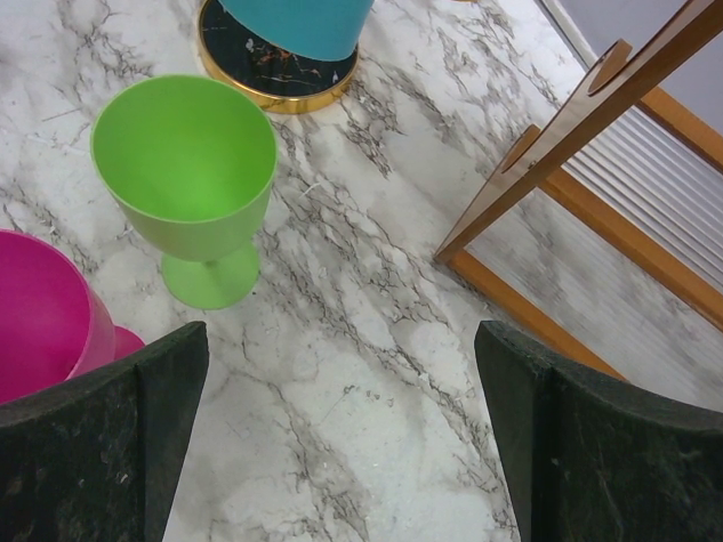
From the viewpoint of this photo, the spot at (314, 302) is 37.6 centimetres away.
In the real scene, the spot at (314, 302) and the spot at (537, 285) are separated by 21.7 centimetres, point to point.
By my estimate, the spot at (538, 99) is 52.3 centimetres from the camera.
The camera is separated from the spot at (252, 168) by 25.9 centimetres.
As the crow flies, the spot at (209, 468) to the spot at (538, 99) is 50.8 centimetres.
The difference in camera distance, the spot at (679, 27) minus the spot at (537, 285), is -25.1 centimetres.
